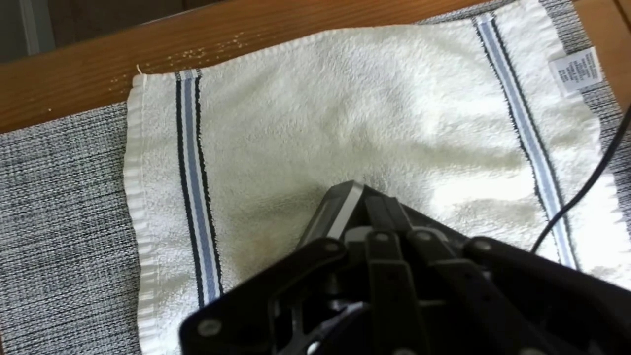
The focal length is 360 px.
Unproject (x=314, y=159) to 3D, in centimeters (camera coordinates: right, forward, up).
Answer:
(-0.2, 24.8, 1.4)

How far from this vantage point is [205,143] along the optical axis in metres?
0.252

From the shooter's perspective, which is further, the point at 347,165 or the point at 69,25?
the point at 69,25

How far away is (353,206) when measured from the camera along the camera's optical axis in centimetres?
17.8

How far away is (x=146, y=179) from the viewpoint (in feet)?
0.801

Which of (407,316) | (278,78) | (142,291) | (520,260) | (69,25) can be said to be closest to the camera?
(407,316)

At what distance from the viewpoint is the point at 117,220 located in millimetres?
248

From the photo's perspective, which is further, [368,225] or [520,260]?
[368,225]

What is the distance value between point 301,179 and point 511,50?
0.179m

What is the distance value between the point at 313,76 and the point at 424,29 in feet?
0.288

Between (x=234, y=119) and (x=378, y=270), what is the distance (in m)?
0.182

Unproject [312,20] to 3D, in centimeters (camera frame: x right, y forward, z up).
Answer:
(-0.4, 27.3, 12.0)

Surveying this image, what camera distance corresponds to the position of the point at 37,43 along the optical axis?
2.960ft

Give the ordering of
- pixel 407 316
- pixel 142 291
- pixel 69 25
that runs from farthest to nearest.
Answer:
pixel 69 25
pixel 142 291
pixel 407 316

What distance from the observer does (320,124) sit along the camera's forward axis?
0.253m

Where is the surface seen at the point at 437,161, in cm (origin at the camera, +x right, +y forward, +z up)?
(8.1, 24.5, 1.2)

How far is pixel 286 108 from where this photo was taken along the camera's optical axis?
0.255 meters

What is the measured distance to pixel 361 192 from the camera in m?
0.179

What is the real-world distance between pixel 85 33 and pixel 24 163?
91.8cm

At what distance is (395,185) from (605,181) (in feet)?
0.464

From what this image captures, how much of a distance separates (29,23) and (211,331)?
1.154 m

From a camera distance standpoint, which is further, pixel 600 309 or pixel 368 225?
pixel 368 225

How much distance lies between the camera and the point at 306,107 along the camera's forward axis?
25.6 centimetres
